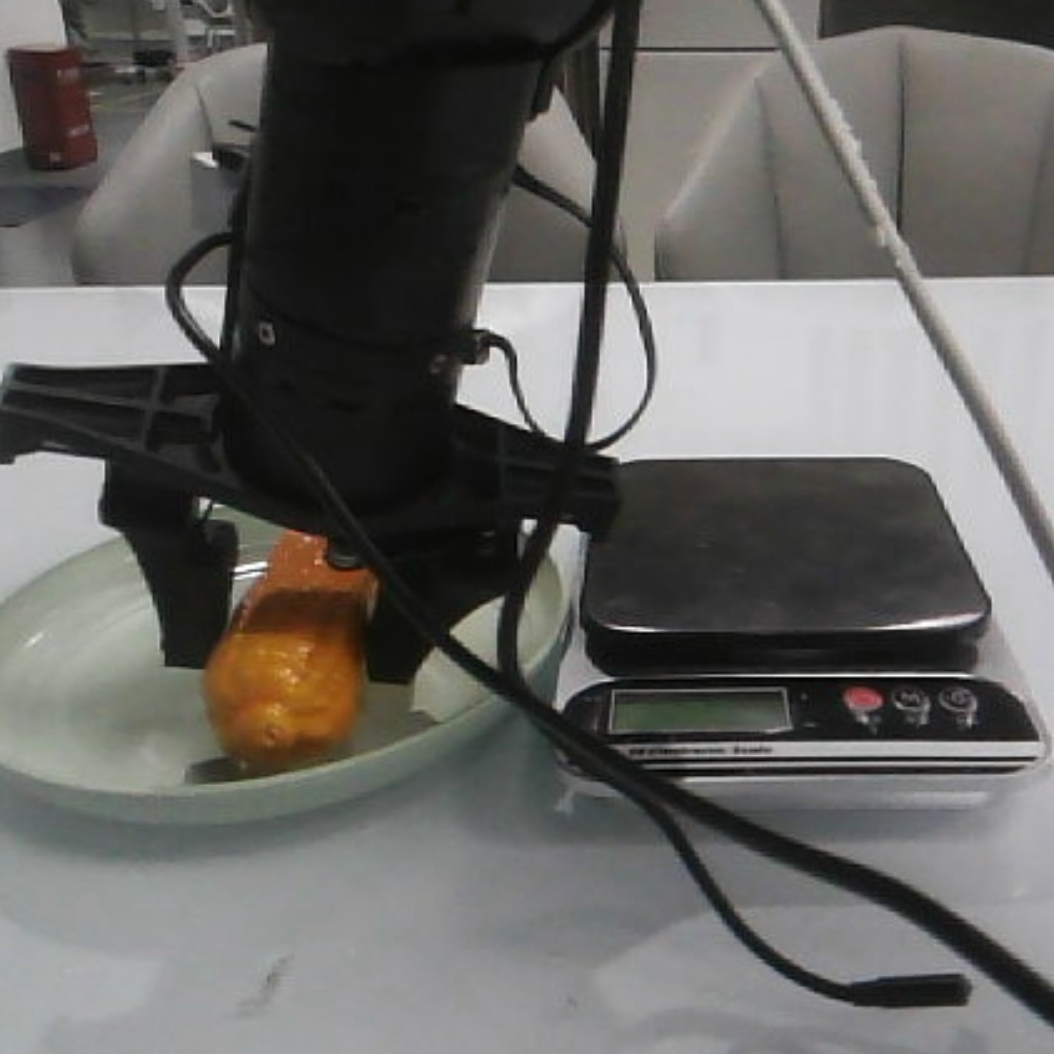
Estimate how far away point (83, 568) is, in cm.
45.7
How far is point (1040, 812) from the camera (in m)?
0.37
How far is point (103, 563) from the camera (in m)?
0.47
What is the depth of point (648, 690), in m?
0.39
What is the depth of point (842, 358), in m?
0.79
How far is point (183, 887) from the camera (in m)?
0.34
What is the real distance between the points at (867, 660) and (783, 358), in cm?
43.0
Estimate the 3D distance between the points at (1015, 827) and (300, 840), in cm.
21.1
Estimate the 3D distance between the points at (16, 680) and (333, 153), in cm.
25.3
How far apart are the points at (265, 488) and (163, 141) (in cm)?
97.7
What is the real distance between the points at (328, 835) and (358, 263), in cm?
18.1
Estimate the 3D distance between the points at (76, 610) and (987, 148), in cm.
98.3
